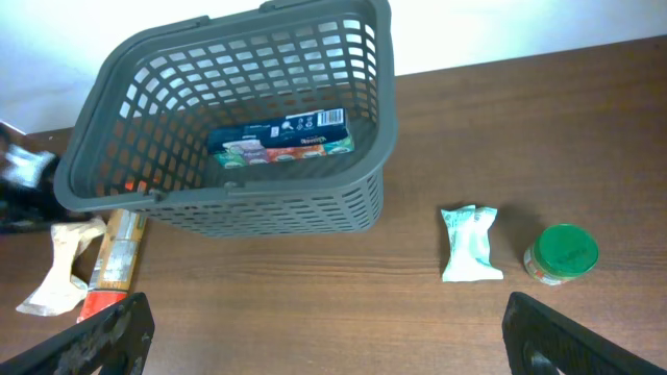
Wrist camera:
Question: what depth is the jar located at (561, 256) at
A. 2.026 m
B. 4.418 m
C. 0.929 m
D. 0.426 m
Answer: D

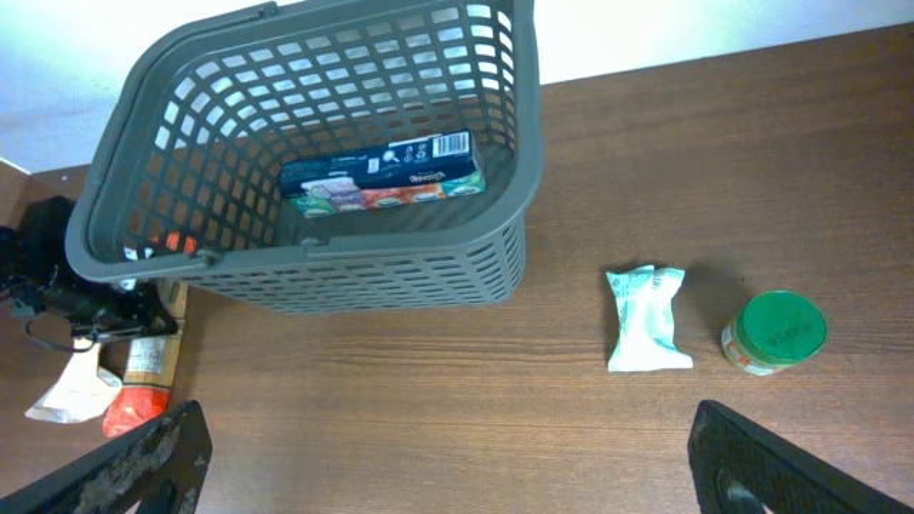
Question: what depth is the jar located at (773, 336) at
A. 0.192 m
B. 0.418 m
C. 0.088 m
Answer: B

